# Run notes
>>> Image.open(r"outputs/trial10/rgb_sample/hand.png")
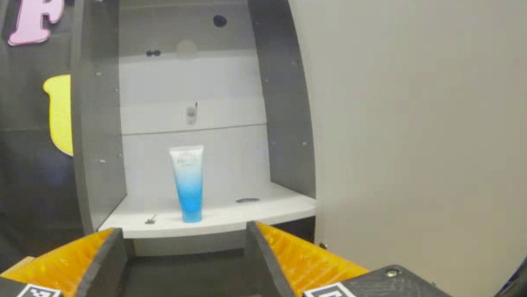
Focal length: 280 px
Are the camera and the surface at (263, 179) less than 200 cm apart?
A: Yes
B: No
A
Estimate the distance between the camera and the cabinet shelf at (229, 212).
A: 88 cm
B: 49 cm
B
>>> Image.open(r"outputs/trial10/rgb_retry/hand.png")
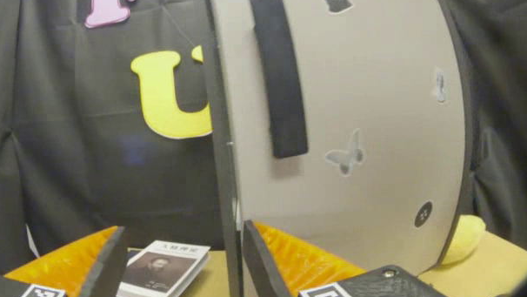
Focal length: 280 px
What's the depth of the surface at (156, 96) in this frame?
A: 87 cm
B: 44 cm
A
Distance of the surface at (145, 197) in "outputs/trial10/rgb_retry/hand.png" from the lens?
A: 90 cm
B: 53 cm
A
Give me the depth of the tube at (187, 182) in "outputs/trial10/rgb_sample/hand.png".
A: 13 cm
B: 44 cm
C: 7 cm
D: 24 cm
B
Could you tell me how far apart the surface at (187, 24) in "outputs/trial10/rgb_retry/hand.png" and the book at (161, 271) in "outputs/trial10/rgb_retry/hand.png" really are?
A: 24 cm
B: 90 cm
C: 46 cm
B
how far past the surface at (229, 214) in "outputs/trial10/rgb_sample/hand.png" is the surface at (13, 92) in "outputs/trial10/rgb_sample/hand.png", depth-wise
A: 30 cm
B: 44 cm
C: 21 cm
C
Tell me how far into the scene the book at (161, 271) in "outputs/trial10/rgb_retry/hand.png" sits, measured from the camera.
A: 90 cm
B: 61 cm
B
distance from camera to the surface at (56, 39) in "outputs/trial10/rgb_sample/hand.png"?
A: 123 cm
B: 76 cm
B
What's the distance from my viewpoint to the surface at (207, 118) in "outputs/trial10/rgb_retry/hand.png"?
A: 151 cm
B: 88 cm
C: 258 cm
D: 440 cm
B
